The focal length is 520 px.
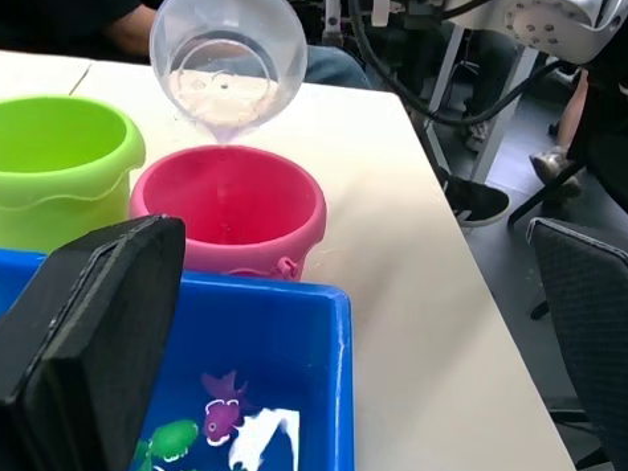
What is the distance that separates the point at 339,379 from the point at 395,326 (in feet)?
0.507

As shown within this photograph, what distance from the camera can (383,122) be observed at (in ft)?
2.201

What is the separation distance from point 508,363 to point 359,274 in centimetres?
12.8

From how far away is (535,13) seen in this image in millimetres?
309

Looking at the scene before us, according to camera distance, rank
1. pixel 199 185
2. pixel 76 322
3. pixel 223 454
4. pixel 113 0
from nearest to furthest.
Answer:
1. pixel 76 322
2. pixel 223 454
3. pixel 199 185
4. pixel 113 0

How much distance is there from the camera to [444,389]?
1.093 ft

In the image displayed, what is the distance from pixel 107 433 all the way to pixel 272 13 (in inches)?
10.84

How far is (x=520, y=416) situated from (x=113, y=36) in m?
0.874

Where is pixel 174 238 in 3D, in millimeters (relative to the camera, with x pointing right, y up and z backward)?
(-24, -1, -93)

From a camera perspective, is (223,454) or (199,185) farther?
(199,185)

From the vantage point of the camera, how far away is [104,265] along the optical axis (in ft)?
0.231

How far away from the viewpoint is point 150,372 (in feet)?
0.266

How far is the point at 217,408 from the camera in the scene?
0.274 meters

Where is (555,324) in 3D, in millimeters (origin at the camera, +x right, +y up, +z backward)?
(42, -16, -89)

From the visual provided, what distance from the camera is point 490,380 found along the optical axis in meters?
0.344

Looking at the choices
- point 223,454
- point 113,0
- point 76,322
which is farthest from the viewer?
point 113,0

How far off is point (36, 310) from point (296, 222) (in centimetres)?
28.3

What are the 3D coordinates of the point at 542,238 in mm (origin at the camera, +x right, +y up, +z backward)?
(42, -1, -93)

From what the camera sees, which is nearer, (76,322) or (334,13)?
(76,322)

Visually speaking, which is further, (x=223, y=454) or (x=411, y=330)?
(x=411, y=330)

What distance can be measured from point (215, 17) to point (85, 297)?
0.274 metres

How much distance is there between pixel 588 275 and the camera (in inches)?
3.03

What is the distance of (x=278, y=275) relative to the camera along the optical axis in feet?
0.950
